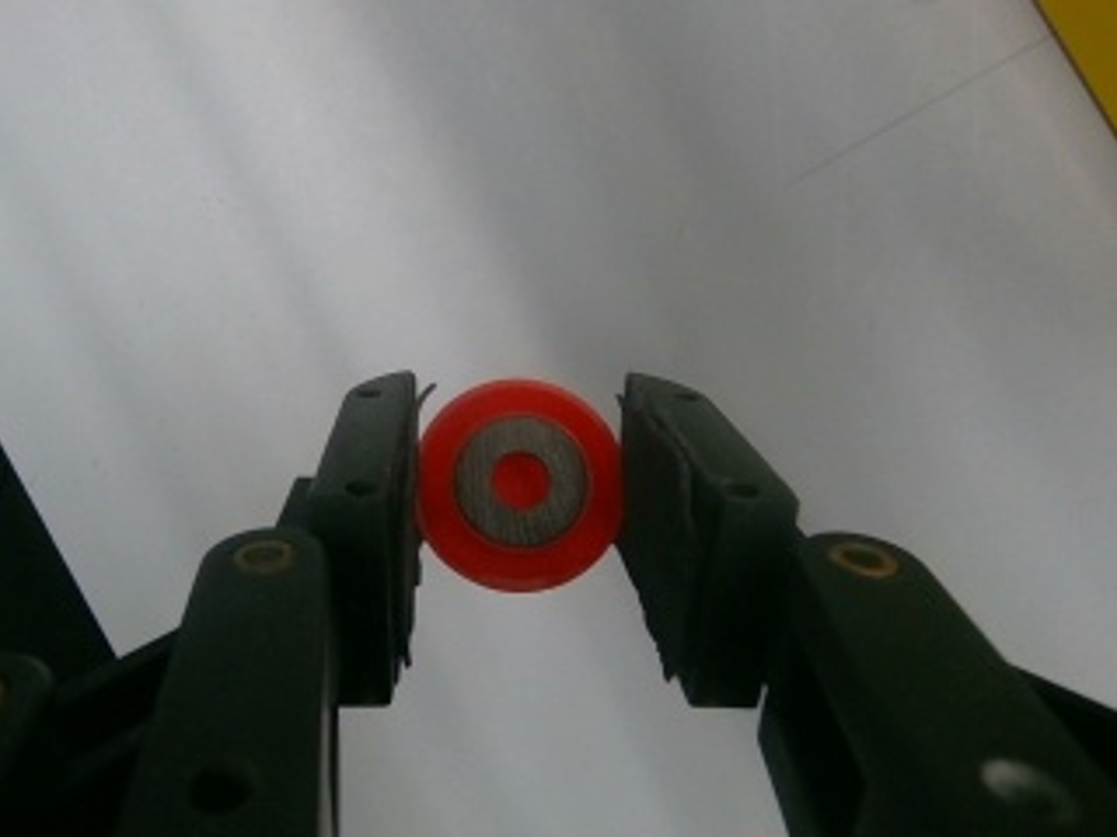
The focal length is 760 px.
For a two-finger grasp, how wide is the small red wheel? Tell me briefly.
The span of the small red wheel from edge to edge is 2.3 cm.
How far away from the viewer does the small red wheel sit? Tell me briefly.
From the lens, the small red wheel is about 8.9 cm away.
